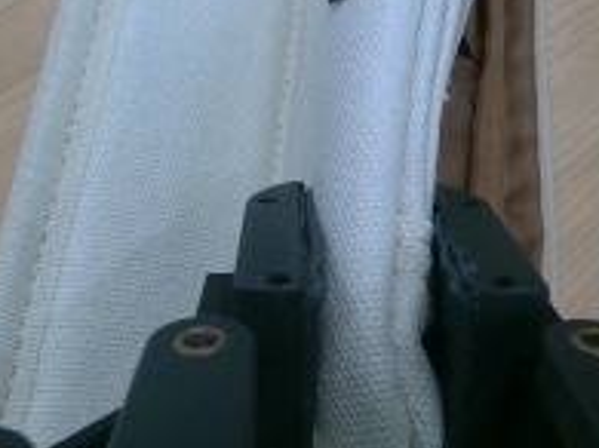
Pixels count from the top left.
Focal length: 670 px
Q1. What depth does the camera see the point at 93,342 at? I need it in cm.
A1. approx. 13 cm

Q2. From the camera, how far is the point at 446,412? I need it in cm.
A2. approx. 9 cm

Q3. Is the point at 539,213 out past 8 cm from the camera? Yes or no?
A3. yes

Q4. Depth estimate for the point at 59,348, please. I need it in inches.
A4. approx. 5 in

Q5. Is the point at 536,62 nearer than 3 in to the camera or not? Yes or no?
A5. no

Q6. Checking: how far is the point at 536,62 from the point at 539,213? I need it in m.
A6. approx. 0.04 m

